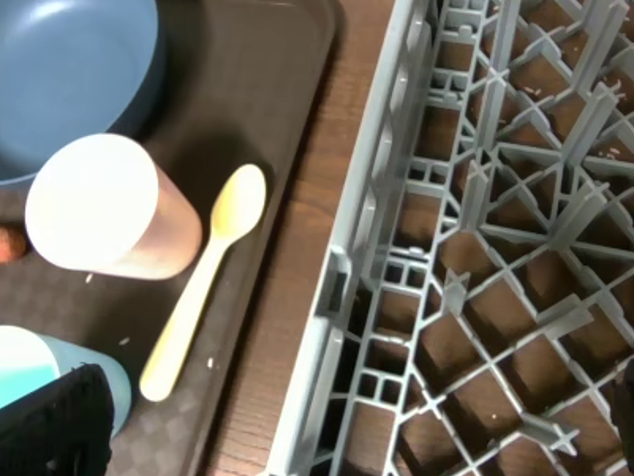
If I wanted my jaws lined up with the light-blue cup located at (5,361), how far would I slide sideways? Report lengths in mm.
185 mm left to line up with the light-blue cup located at (5,361).
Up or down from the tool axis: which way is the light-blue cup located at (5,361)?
To aim directly at the light-blue cup located at (5,361), the end effector must shift, in its own frame, down.
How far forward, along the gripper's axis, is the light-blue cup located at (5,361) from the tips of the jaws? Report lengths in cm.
Estimated 14.0 cm.
